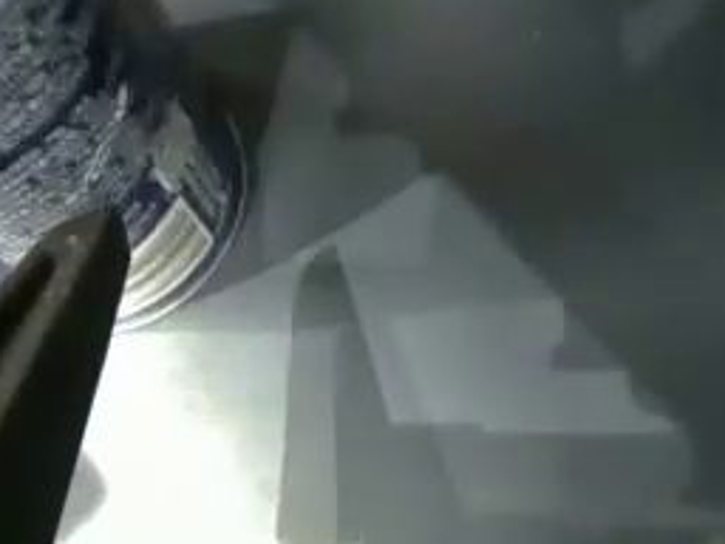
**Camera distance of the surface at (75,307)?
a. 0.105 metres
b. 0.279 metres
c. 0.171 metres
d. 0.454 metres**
a

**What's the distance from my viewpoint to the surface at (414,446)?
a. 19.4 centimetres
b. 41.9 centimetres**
a

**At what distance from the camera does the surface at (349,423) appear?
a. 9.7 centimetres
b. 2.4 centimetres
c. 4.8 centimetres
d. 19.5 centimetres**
d

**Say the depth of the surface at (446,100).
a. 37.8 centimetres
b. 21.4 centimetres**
b

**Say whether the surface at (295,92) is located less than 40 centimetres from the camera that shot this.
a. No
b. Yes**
b

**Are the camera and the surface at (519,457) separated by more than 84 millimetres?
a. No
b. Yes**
b

